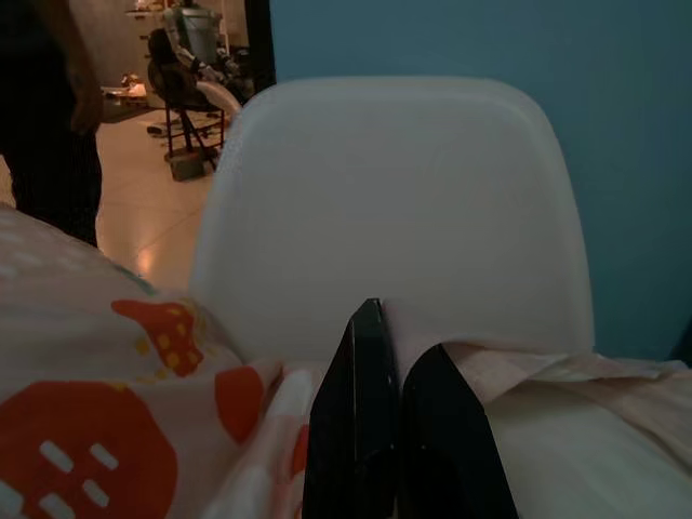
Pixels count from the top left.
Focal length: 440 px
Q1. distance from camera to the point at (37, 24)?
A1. 867 mm.

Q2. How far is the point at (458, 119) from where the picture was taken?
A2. 338 mm.

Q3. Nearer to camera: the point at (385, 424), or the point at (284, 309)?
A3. The point at (385, 424).

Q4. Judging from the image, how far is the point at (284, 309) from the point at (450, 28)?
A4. 262 mm.

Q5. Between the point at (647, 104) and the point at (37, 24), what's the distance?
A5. 1041 mm.

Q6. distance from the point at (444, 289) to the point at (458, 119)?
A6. 133 mm.

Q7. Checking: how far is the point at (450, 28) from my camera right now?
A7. 353 mm.

